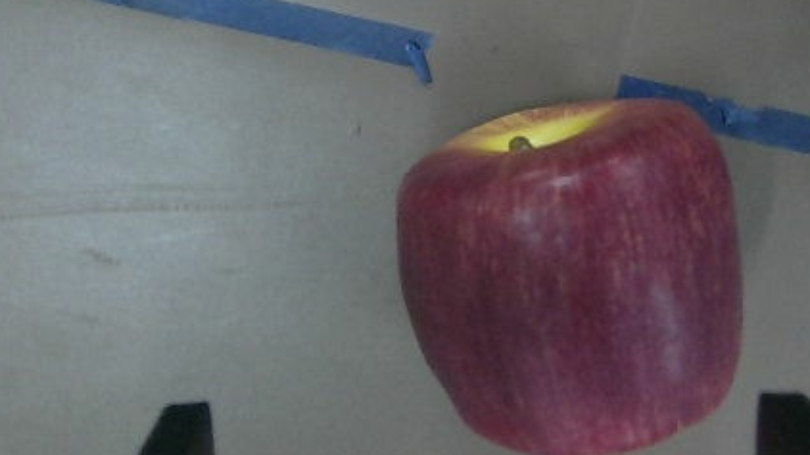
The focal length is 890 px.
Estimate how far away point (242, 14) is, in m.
0.234
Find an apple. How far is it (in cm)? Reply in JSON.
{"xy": [569, 231], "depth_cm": 16.7}
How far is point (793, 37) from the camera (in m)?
0.234
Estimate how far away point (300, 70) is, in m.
0.235
